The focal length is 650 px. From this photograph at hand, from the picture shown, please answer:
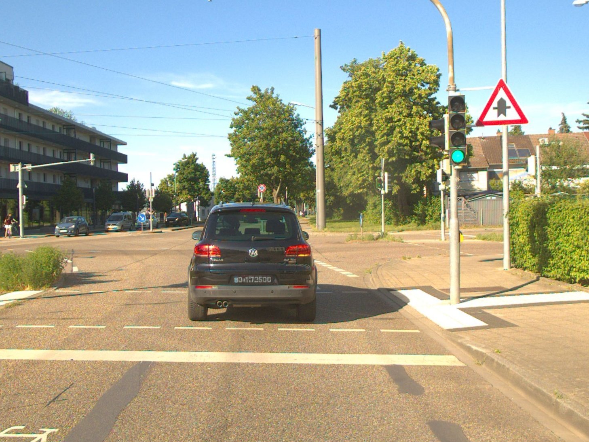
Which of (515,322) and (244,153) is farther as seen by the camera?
(244,153)

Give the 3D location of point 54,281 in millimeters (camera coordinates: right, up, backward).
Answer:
(-5011, -1200, -13465)

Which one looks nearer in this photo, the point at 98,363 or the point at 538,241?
the point at 98,363

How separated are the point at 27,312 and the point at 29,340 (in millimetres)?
2309

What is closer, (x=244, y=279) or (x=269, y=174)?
(x=244, y=279)

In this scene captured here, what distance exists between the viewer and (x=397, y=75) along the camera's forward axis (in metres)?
41.8

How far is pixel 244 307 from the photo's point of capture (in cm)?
880

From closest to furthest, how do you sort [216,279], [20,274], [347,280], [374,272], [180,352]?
1. [180,352]
2. [216,279]
3. [20,274]
4. [347,280]
5. [374,272]

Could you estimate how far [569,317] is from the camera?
9031 millimetres

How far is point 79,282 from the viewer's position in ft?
46.3

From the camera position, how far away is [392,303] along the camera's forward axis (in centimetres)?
1134

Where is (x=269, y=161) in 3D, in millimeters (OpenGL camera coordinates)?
(-2219, 5076, -58460)

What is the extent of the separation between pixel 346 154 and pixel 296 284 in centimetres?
3518

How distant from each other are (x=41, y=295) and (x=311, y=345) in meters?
6.43

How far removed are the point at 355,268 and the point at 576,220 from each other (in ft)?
23.3

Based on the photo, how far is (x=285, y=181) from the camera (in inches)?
2406

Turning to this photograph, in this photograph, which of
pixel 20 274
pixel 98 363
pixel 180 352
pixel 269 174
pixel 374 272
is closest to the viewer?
pixel 98 363

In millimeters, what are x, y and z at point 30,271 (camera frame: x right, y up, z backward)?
(-5213, -959, -12711)

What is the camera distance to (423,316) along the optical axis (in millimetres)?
9897

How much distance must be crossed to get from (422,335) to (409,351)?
3.41 feet

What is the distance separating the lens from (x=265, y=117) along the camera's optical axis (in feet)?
192

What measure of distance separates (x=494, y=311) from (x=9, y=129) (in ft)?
200

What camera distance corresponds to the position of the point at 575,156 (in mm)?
53767
